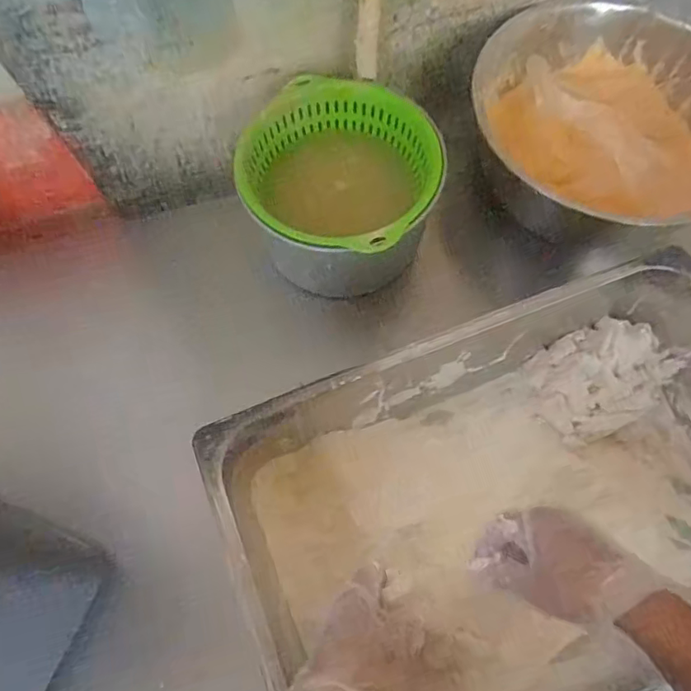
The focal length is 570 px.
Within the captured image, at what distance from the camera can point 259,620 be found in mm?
456

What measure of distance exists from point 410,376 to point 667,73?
58.7cm

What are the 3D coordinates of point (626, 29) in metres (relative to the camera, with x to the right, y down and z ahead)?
(0.373, -0.420, 0.762)

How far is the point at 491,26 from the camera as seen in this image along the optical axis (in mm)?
759

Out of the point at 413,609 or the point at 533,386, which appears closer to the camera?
the point at 413,609

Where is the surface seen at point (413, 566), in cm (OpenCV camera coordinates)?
(6.6, 21.5, 55.8)

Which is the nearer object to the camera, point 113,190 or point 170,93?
point 170,93

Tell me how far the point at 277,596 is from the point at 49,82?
0.59m

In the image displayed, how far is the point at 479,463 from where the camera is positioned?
65.2 cm

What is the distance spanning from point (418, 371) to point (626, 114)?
55.9cm

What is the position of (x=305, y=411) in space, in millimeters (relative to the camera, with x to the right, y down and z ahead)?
(-42, 69, 600)

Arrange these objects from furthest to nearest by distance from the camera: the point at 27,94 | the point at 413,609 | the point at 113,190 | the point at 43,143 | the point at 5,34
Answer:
the point at 113,190, the point at 43,143, the point at 27,94, the point at 5,34, the point at 413,609

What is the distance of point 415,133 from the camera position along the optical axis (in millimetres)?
679

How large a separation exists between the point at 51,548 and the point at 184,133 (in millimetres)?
511

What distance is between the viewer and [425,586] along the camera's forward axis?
0.55m

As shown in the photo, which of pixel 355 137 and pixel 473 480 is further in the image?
pixel 355 137

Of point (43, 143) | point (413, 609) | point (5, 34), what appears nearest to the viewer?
point (413, 609)

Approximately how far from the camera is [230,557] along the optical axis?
476mm

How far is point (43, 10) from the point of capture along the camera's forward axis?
0.55m

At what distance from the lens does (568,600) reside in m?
0.41

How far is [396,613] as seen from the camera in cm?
48.5

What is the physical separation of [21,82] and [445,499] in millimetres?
633

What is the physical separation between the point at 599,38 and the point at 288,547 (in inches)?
30.70
